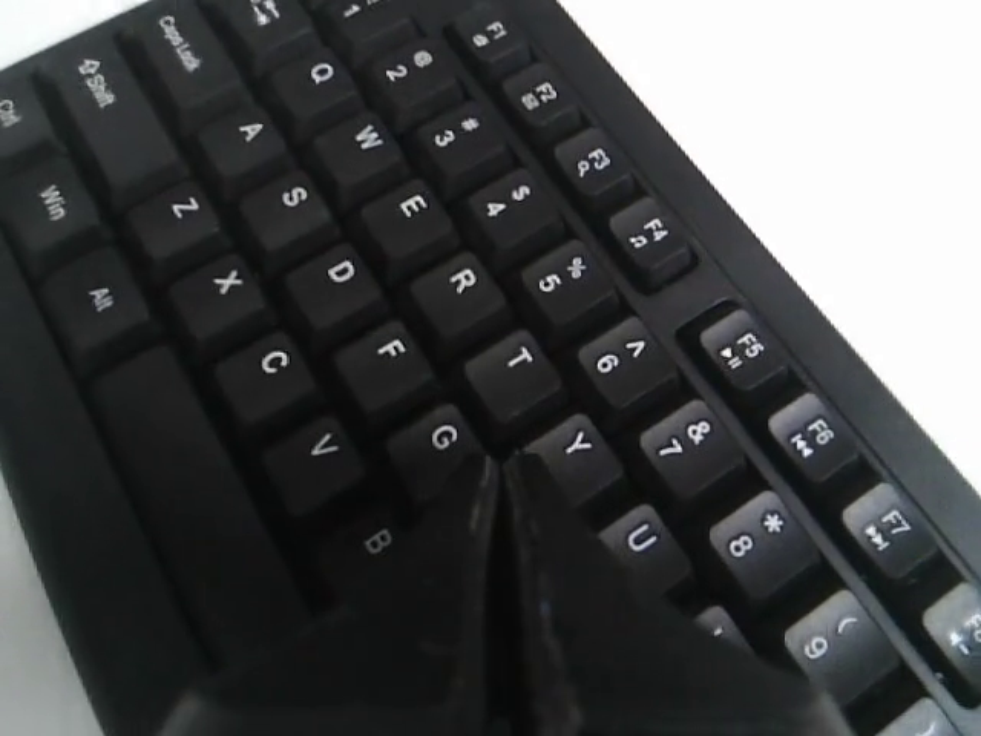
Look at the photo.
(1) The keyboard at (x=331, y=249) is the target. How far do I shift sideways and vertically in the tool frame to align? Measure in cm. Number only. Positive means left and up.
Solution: +3.1, +3.9
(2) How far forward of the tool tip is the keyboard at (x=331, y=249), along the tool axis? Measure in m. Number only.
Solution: 0.042
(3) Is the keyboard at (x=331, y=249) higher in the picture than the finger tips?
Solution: yes
